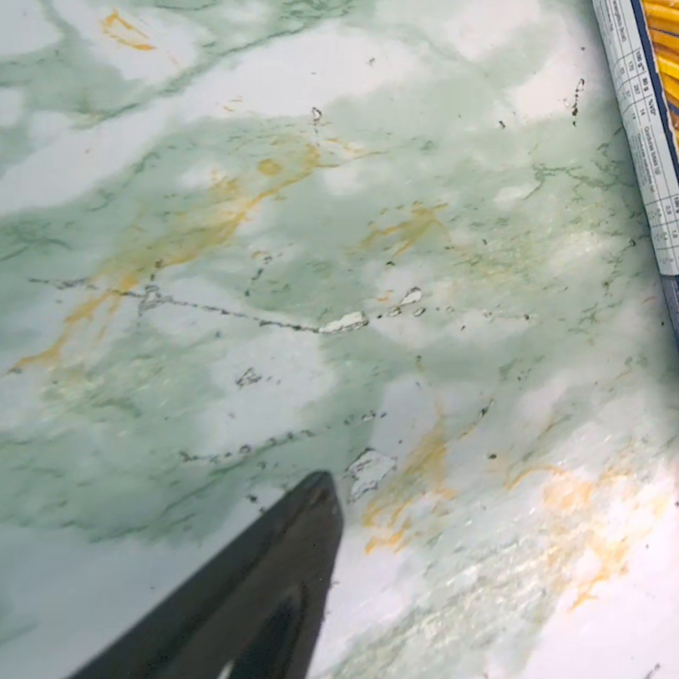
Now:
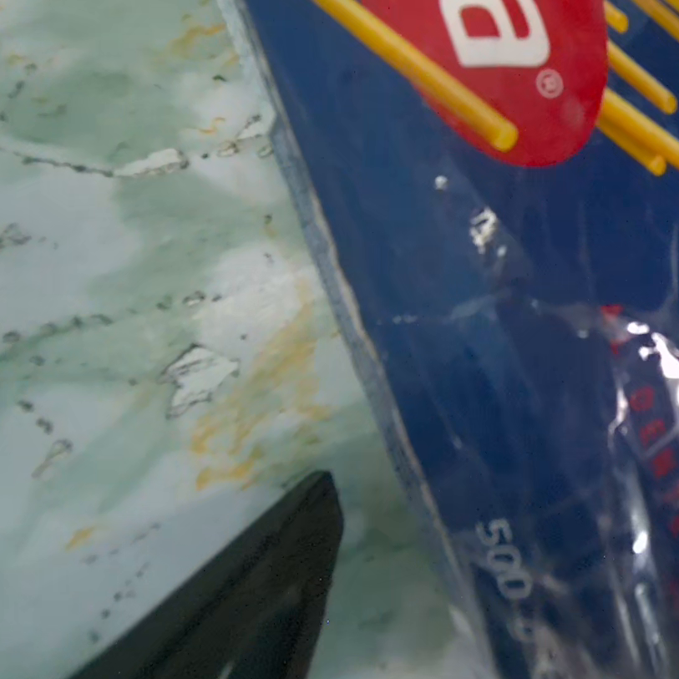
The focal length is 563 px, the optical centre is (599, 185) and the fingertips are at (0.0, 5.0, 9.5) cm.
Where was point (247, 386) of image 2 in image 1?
[401, 477]
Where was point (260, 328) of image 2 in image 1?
[411, 435]
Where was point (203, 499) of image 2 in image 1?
[369, 562]
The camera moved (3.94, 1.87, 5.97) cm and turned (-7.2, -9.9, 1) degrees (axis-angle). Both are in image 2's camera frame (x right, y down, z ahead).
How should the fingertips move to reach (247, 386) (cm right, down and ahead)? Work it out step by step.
Match in image 1: (401, 477)
Lens distortion: small
Without the rotation = (401, 477) rotated by (7.2, 9.9, -1) degrees = (517, 385)
Disparity in x = 517 − 247 = 270 px
Pixels from centre = 517 − 599 = -82 px
Depth = (focal length × move right − pixels from centre × move ahead) ÷ disparity = (563 × 3.94 − (-82) × 5.97) ÷ 270 = (2218.22 − (-489.54)) ÷ 270 = 2707.76 ÷ 270 = 10.0 cm
Right of the camera ≈ -6.3 cm
Down from the camera ≈ 3.4 cm
From the fingertips = (right, down, depth) − fingertips = (-6.3, 3.4, 10.0) − (0.0, 5.0, 9.5) = (-6.3, -1.6, 0.5) cm
Between the fingers? no
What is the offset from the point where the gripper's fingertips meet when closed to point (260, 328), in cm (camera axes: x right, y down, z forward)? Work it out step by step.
Match in image 1: (411, 435)
Lens distortion: small
Without the rotation = (411, 435) rotated by (7.2, 9.9, -1) degrees = (524, 349)
Disparity in x = 524 − 260 = 264 px
Pixels from centre = 524 − 599 = -75 px
Depth = (focal length × move right − pixels from centre × move ahead) ÷ disparity = (563 × 3.94 − (-75) × 5.97) ÷ 264 = (2218.22 − (-447.75)) ÷ 264 = 2665.97 ÷ 264 = 10.1 cm
Right of the camera ≈ -6.1 cm
Down from the camera ≈ 2.4 cm
From the fingertips = (right, down, depth) − fingertips = (-6.1, 2.4, 10.1) − (0.0, 5.0, 9.5) = (-6.1, -2.6, 0.6) cm
Between the fingers? no
